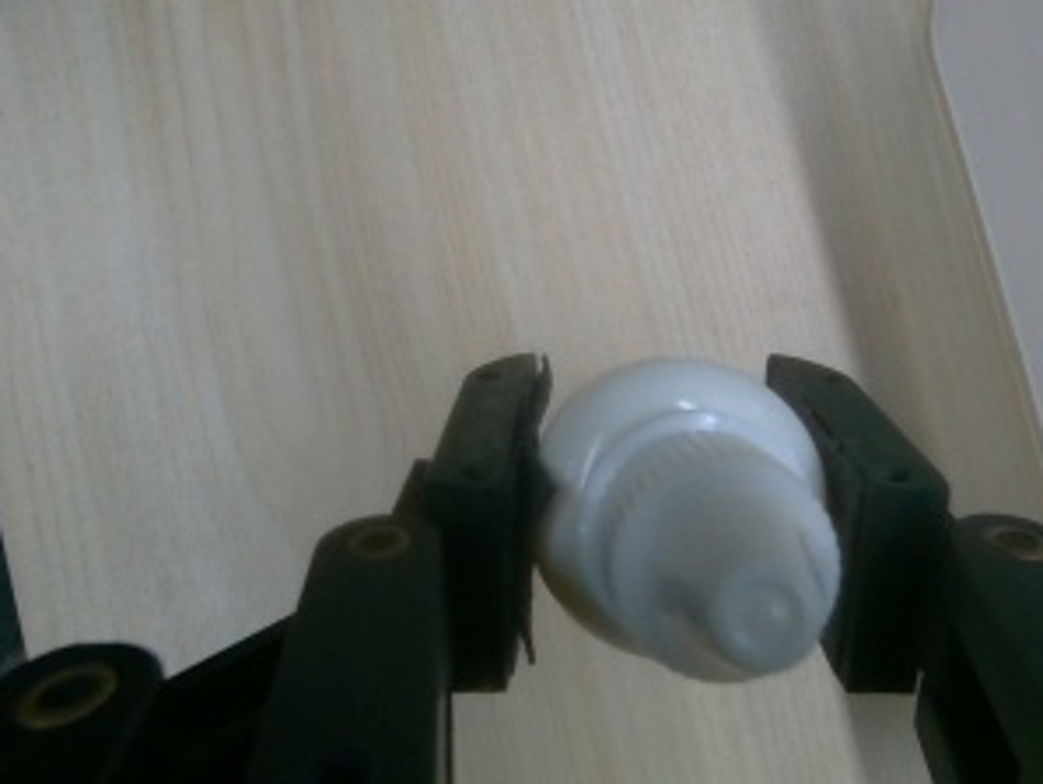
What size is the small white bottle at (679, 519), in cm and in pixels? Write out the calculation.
Real size ≈ 3.0 cm
Endpoints: (544, 519), (831, 519)
Apparent size = 831 − 544 = 287 px
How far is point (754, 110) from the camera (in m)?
0.161
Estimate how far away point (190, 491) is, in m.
0.155
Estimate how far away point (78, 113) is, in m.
0.156
